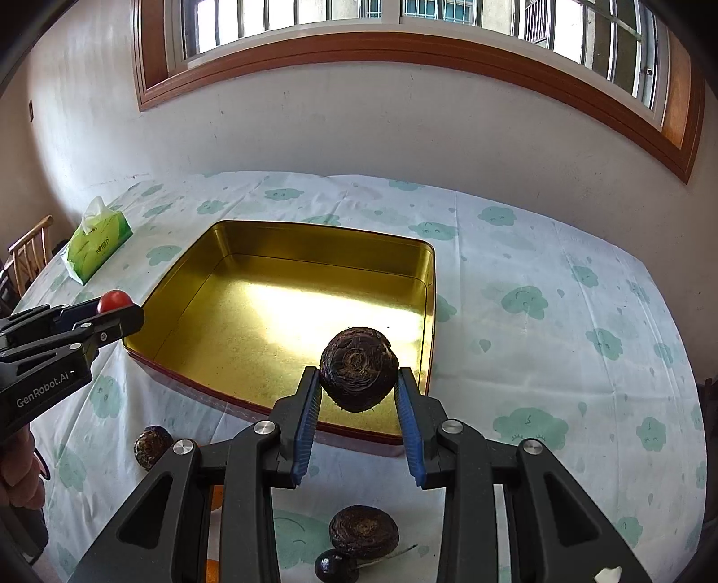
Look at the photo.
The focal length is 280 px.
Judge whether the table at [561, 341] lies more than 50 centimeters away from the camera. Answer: no
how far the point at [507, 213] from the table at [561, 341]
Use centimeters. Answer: 24.1 centimeters
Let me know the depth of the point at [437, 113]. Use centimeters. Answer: 42.1 centimeters
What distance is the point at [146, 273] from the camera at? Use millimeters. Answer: 290 millimeters
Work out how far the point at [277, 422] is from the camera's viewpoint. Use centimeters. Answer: 8.1 centimeters
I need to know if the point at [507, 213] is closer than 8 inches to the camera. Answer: no
